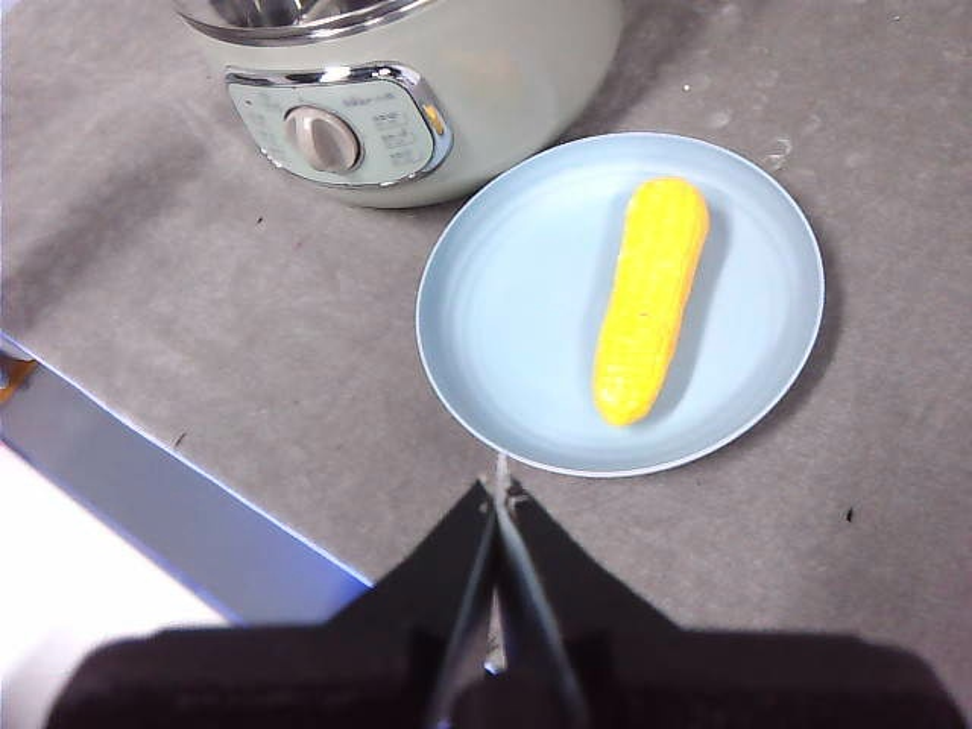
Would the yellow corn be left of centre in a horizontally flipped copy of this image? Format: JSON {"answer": "yes"}
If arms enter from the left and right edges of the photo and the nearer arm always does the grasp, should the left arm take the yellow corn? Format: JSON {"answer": "no"}
